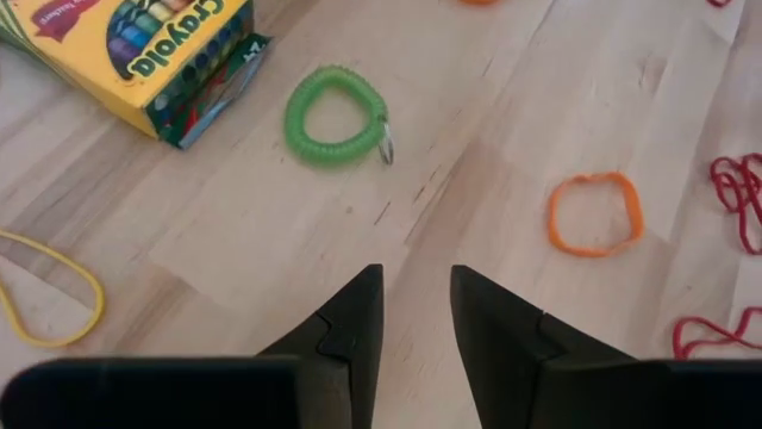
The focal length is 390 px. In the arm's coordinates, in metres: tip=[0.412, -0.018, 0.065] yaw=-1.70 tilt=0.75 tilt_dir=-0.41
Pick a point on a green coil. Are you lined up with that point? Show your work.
Green coil: pixel (326, 154)
Going straight down, the gripper lands at: (369, 314)
Offset right in the image ~ -0.023 m
Offset up in the image ~ 0.070 m
Image right, in the arm's axes = (cos(yaw), sin(yaw)) = (cos(-1.70), sin(-1.70)) = (-0.129, -0.992)
Image up, in the arm's axes = (-sin(yaw), cos(yaw)) = (0.992, -0.129)
Move = offset right * image right + offset up * image up = -0.023 * (-0.129, -0.992) + 0.070 * (0.992, -0.129) = (0.072, 0.014) m
Goal = tip + move = (0.412, -0.018) + (0.072, 0.014) = (0.484, -0.004) m
Distance to move = sqrt(0.072**2 + 0.014**2) = 0.073 m
Lined up (within 0.02 m)? 0.073 >= 0.02, so no
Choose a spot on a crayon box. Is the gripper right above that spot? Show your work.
Crayon box: pixel (162, 55)
Going straight down, the gripper lands at: (369, 314)
Offset right in the image ~ -0.093 m
Offset up in the image ~ 0.093 m
Image right, in the arm's axes = (cos(yaw), sin(yaw)) = (cos(-1.70), sin(-1.70)) = (-0.129, -0.992)
Image up, in the arm's axes = (-sin(yaw), cos(yaw)) = (0.992, -0.129)
Move = offset right * image right + offset up * image up = -0.093 * (-0.129, -0.992) + 0.093 * (0.992, -0.129) = (0.104, 0.080) m
Goal = tip + move = (0.412, -0.018) + (0.104, 0.080) = (0.516, 0.062) m
Distance to move = sqrt(0.104**2 + 0.080**2) = 0.131 m
Lined up (within 0.02 m)? 0.131 >= 0.02, so no
